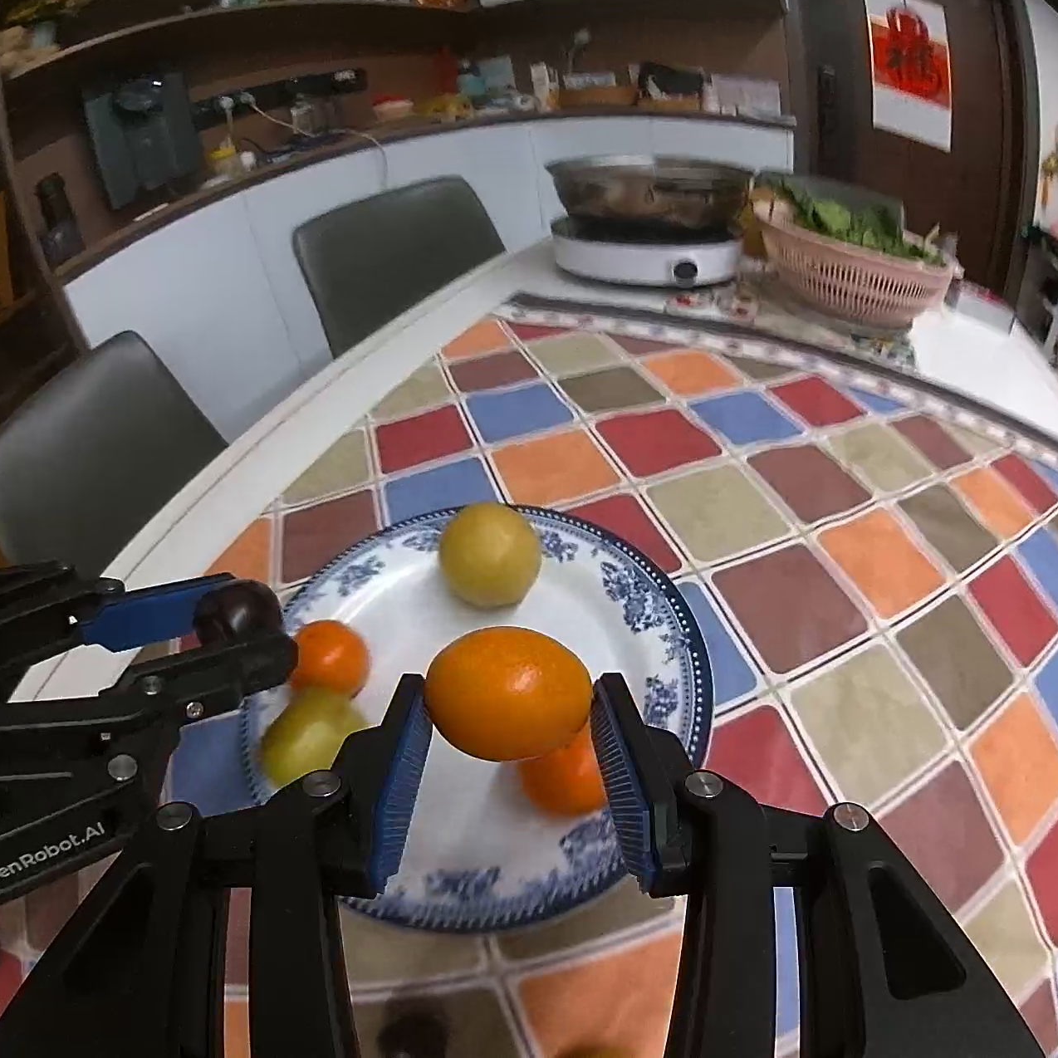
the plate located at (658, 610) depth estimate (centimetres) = 22.6
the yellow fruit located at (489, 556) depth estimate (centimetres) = 22.6
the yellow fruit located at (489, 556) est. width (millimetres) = 48
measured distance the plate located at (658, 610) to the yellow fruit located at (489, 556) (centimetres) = 8.0
